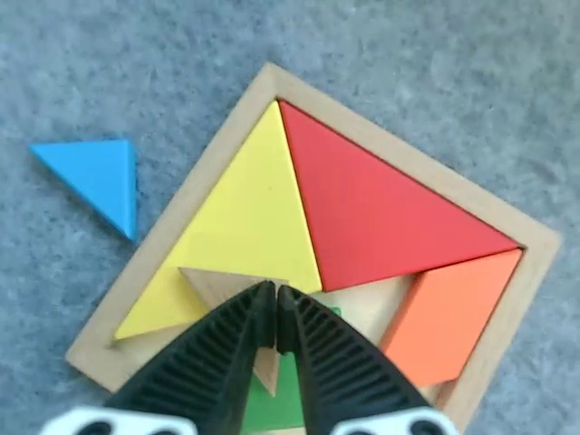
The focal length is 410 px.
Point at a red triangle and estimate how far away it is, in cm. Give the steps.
Pixel: (381, 207)
Endpoints: (329, 289), (400, 172)
Span in the image = sqrt((400 - 329)**2 + (289 - 172)**2) = 137 px
Physical span ~ 4.7 cm
Depth = focal length * physical span / span in the image = 410 * 4.7 / 137 = 14.1 cm
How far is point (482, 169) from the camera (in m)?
0.154
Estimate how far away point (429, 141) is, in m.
0.154
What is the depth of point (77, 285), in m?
0.139
